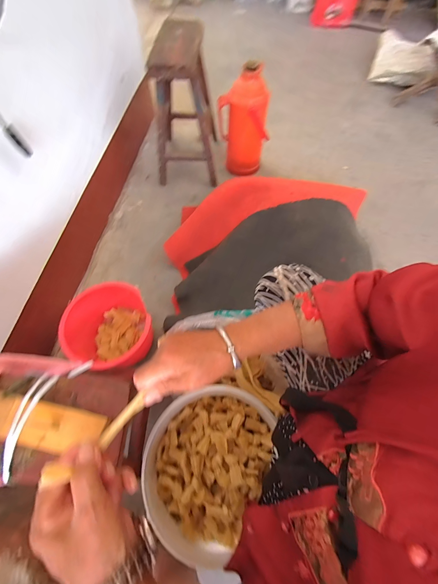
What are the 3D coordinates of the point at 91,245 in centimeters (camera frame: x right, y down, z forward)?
(-53.4, -19.5, 104.2)

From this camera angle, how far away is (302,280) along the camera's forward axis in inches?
15.81

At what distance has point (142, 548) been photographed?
0.706 feet

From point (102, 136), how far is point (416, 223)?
4.342ft

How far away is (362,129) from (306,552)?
5.587ft

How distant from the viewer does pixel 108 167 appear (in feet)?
3.455

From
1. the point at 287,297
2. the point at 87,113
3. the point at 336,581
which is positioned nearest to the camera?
the point at 336,581

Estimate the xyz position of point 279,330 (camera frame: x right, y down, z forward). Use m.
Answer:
(0.074, 0.047, 0.302)

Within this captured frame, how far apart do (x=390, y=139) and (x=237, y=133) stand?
0.885m

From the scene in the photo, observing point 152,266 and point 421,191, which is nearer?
point 152,266

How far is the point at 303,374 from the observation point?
41.1 centimetres

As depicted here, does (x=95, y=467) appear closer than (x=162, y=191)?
Yes

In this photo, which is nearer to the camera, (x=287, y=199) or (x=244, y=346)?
(x=244, y=346)

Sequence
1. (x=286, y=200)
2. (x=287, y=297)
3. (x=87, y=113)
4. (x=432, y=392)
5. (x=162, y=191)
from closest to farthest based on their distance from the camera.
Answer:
(x=432, y=392) → (x=287, y=297) → (x=286, y=200) → (x=87, y=113) → (x=162, y=191)

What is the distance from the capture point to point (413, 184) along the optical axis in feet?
3.764

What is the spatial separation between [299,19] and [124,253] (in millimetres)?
2462

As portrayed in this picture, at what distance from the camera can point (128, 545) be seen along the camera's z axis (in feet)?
0.675

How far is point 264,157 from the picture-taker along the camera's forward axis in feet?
3.787

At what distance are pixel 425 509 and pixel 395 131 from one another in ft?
5.695

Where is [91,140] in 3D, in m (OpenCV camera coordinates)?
(-0.460, -0.546, 0.896)

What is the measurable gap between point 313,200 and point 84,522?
2.704 ft

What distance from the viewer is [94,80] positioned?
0.902 meters

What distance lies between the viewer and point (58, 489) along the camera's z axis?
21.6 centimetres
